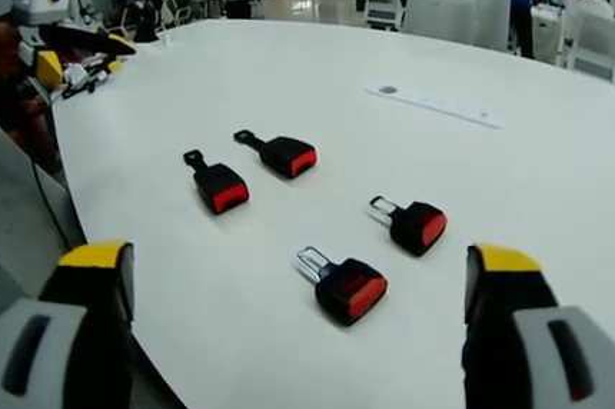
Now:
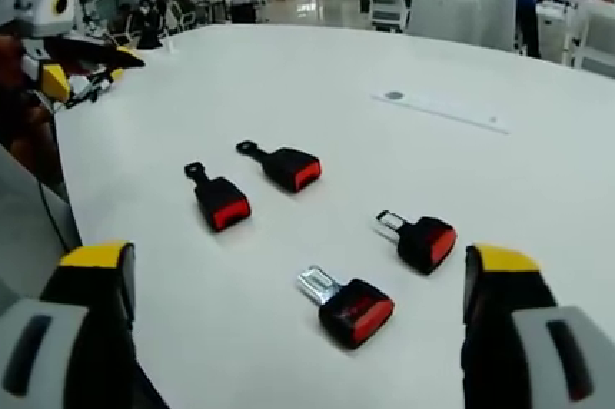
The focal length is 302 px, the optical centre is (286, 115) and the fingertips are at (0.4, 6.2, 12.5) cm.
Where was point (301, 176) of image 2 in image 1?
[297, 163]
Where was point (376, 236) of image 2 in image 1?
[370, 220]
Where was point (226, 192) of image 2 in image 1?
[225, 177]
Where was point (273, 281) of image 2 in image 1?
[271, 261]
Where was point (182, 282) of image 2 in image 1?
[182, 264]
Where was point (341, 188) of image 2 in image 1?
[336, 174]
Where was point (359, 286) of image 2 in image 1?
[354, 265]
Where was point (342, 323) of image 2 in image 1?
[337, 300]
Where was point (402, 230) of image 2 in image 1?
[394, 215]
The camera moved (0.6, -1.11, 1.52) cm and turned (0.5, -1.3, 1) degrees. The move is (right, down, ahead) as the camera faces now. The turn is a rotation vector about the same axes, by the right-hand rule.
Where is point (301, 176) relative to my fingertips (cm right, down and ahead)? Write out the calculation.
Match in image 1: (297, 163)
Lens distortion: too large to triangulate
Depth by eye ~ 36.8 cm
Right of the camera ~ 1.8 cm
Down from the camera ~ 7.6 cm
Offset = (right, down, depth) - fingertips = (1.8, 7.6, 36.8) - (0.4, 6.2, 12.5) = (1.4, 1.4, 24.3) cm
Between the fingers? no
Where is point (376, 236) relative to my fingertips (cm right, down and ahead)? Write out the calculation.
Match in image 1: (370, 220)
Lens distortion: too large to triangulate
Depth by eye ~ 29.2 cm
Right of the camera ~ 9.6 cm
Down from the camera ~ 12.9 cm
Offset = (right, down, depth) - fingertips = (9.6, 12.9, 29.2) - (0.4, 6.2, 12.5) = (9.2, 6.7, 16.7) cm
Between the fingers? no
